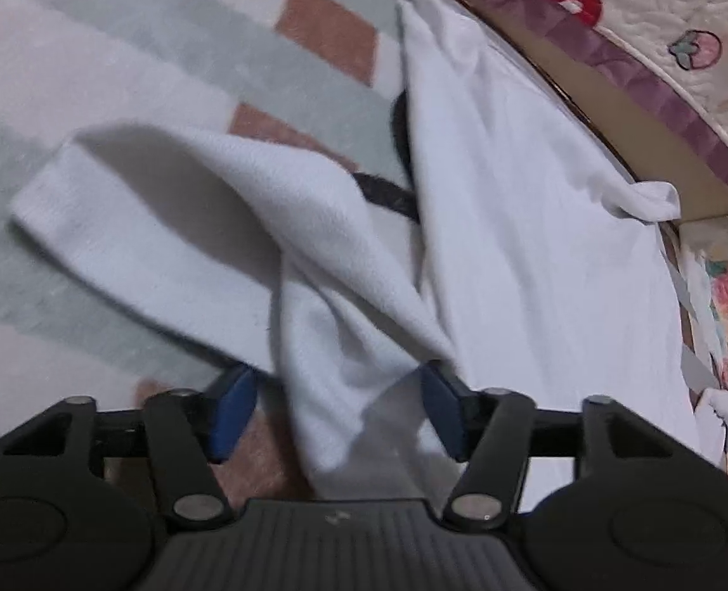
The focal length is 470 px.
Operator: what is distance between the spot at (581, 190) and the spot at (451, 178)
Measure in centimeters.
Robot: 20.0
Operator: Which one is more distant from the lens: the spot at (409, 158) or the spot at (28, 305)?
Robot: spot at (409, 158)
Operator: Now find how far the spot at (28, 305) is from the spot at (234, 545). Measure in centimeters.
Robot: 11.0
